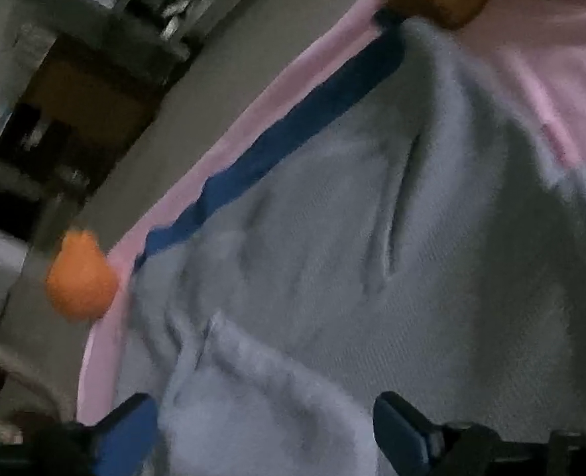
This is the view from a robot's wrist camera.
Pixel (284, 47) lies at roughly 159cm from the camera.
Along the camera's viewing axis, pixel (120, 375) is 48cm out.
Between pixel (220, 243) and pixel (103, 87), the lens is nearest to pixel (220, 243).
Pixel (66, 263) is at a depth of 58cm.
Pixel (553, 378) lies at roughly 19cm from the camera.
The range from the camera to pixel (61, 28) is 200cm.
